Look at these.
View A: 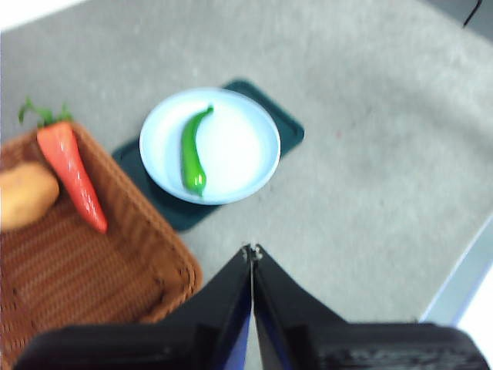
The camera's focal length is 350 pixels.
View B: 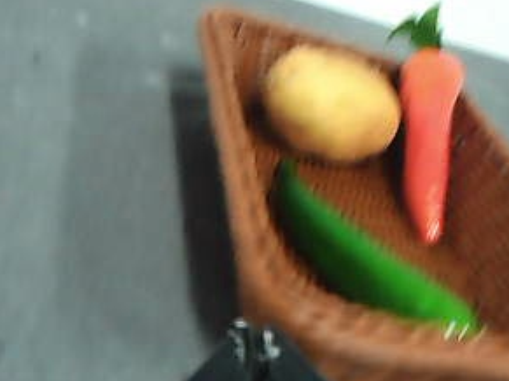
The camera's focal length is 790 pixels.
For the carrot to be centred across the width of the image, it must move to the left.
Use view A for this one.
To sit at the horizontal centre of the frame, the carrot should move right.
